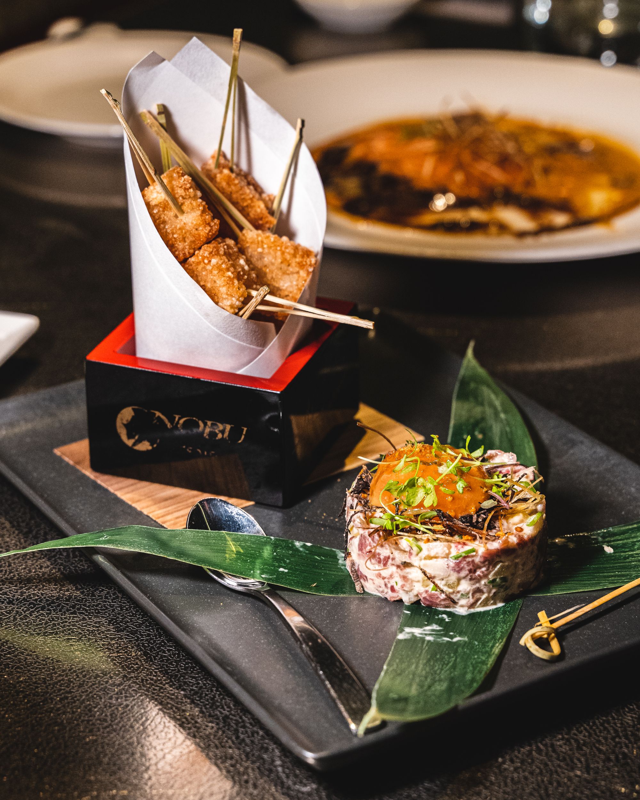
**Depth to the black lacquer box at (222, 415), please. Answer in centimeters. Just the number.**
56.6

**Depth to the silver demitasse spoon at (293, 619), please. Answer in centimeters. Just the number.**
50.2

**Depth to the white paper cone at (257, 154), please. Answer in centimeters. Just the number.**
60.3

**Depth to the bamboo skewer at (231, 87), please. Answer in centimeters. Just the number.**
58.3

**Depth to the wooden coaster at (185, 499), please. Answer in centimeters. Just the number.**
58.3

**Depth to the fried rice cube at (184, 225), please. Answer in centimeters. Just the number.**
56.0

